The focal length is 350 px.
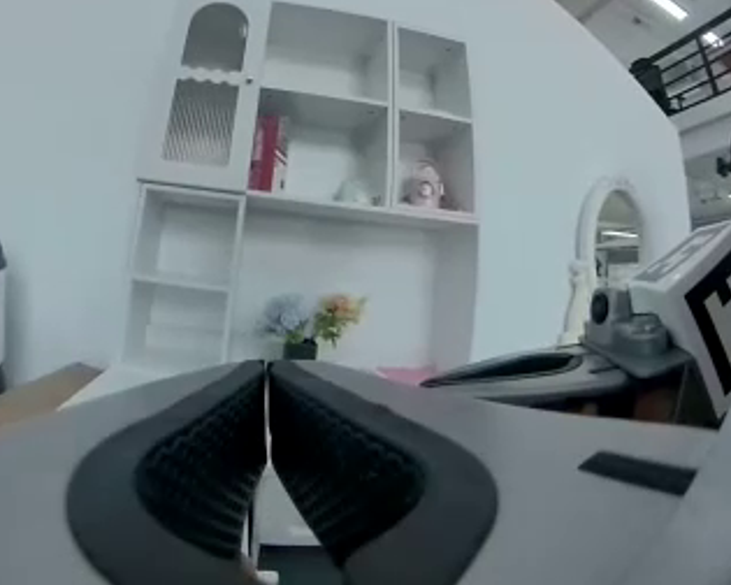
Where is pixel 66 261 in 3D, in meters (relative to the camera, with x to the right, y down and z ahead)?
(-0.951, -0.046, 0.871)

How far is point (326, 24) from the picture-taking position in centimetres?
92.6

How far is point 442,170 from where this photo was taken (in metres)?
1.19

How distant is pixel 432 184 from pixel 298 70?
0.63 metres

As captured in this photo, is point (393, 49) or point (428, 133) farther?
point (428, 133)

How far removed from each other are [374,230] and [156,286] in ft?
2.46

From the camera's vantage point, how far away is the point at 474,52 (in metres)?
1.04

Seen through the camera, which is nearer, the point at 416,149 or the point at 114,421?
the point at 114,421

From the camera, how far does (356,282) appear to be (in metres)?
1.20

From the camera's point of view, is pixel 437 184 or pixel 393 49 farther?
pixel 437 184

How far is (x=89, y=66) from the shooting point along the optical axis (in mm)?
801

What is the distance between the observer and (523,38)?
1434 mm

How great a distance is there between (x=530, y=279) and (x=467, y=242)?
505mm

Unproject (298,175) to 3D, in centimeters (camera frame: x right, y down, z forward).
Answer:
(-21.4, -38.5, 110.5)

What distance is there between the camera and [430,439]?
0.228 feet

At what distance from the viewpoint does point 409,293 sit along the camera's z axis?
1.26m

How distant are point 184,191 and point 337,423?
0.87 m

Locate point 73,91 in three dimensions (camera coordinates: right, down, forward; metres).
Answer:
(-1.006, -0.667, 0.796)

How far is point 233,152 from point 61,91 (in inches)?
31.14

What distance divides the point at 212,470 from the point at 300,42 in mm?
1316

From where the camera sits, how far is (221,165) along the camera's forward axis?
78.8cm
